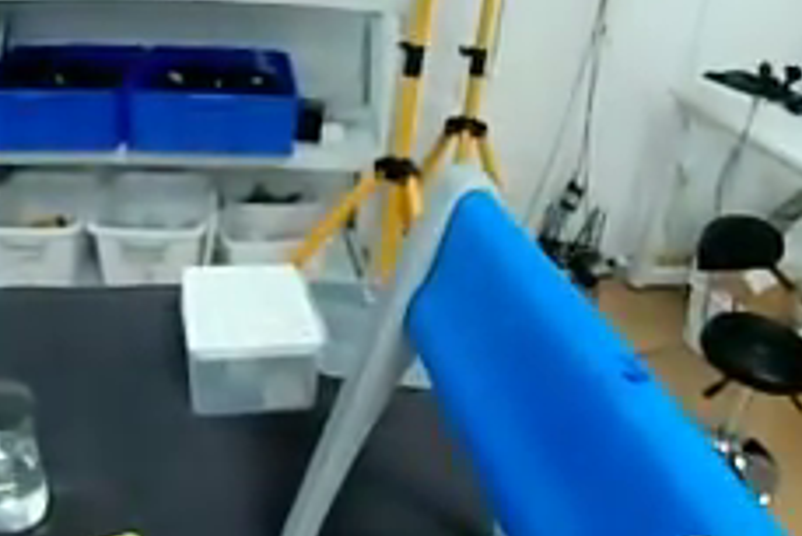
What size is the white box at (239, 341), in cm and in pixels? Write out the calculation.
Real span ≈ 10.3 cm
Opposite edges: (187, 341), (323, 341)
Span in the image = 323 - 187 = 136 px
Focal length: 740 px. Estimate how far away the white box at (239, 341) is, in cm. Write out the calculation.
Depth = focal length * real span / span in the image = 740 * 10.3 / 136 = 56.0 cm
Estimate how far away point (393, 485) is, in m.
0.520
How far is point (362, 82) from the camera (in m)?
2.326
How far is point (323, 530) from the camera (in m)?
0.469
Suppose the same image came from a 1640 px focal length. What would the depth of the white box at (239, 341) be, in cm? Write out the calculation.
Depth = focal length * real span / span in the image = 1640 * 10.3 / 136 = 124.2 cm
